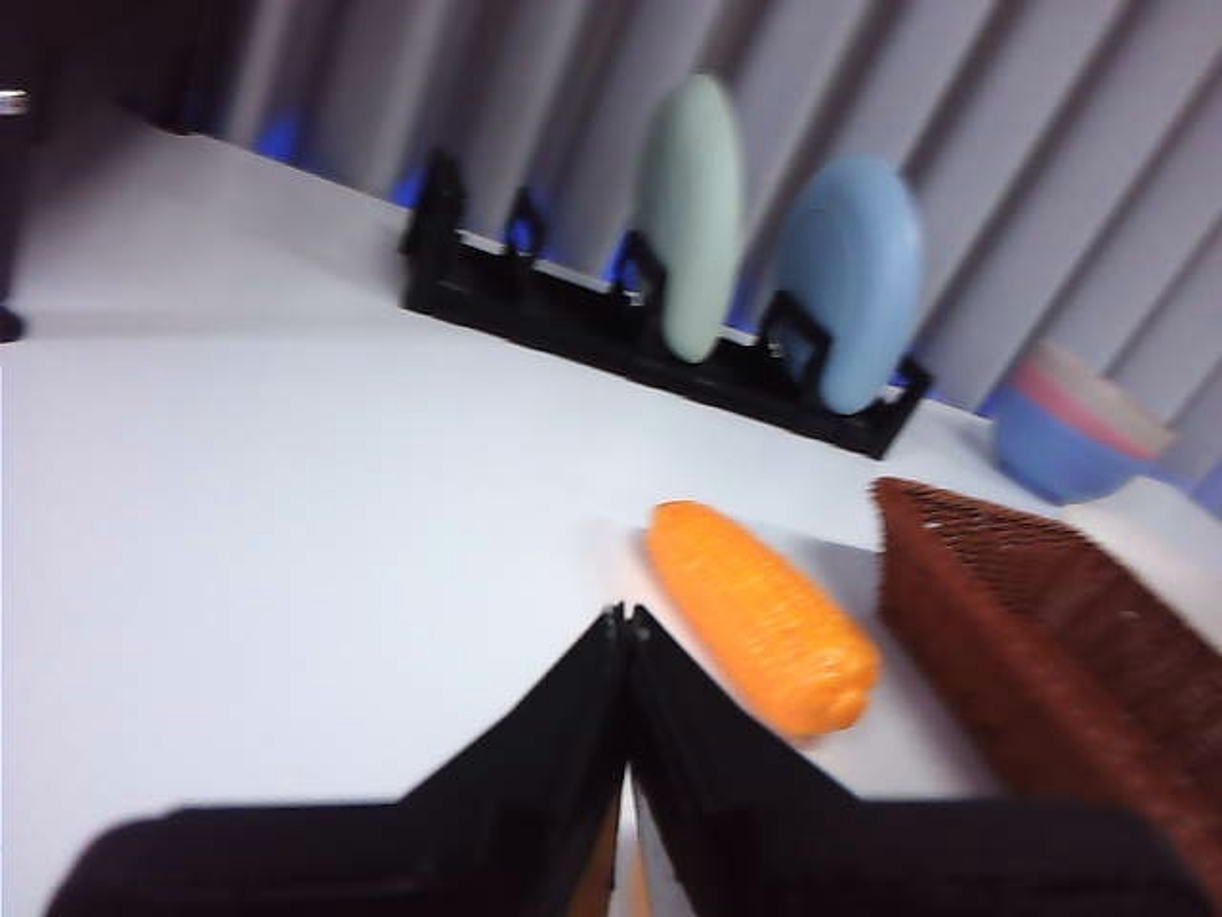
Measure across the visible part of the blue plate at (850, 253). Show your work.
Actual span ≈ 18.7 cm
Edges: (849, 157), (849, 413)
Apparent span = 413 - 157 = 256 px
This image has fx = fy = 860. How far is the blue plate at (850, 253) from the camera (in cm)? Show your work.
Distance from the camera = focal length * actual span / apparent span = 860 * 18.7 / 256 = 62.8 cm
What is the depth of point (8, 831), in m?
0.200
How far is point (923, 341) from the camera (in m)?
0.956
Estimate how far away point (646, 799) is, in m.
0.102
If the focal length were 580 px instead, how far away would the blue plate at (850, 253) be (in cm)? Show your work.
Distance from the camera = focal length * actual span / apparent span = 580 * 18.7 / 256 = 42.4 cm
